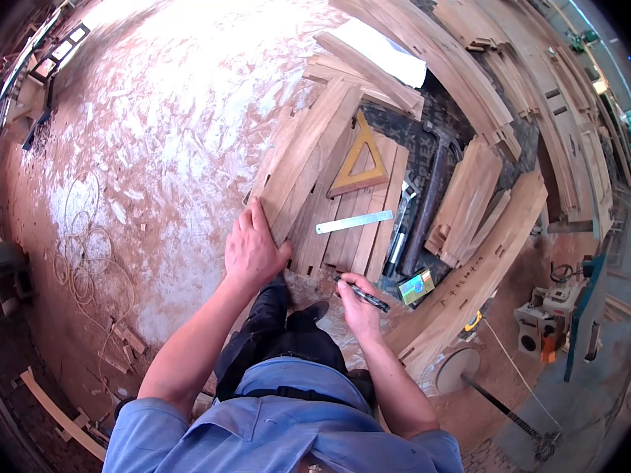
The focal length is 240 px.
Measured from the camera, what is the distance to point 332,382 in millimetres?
348

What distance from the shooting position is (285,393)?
29.9 centimetres

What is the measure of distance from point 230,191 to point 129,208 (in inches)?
27.00

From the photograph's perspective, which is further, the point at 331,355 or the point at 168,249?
the point at 168,249

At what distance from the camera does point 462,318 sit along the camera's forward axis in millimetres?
483

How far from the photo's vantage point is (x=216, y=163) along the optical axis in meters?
1.201

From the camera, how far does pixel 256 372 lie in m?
0.367

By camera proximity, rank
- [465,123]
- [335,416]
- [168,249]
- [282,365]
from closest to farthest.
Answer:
1. [335,416]
2. [282,365]
3. [465,123]
4. [168,249]

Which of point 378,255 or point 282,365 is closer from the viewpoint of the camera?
point 282,365

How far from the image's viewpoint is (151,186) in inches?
45.63

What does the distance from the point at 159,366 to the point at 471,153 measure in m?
0.783

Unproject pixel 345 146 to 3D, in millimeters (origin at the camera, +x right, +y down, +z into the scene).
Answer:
(65, -198, 504)

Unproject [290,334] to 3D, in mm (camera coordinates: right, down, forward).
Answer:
(-65, 257, 600)

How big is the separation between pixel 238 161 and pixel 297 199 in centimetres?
93.0

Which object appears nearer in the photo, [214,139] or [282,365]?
[282,365]

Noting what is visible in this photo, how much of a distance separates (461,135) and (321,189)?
0.489 m

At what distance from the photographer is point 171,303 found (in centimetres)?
119.7

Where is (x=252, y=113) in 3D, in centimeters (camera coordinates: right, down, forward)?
(-35.2, -69.6, 121.1)

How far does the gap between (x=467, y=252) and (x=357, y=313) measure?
1.226 ft

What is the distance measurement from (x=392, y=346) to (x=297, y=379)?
27.8 cm

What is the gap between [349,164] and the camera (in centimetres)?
49.9

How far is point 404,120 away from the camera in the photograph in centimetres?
56.4

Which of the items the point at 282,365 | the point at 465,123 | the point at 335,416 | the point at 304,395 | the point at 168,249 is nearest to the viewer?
the point at 335,416
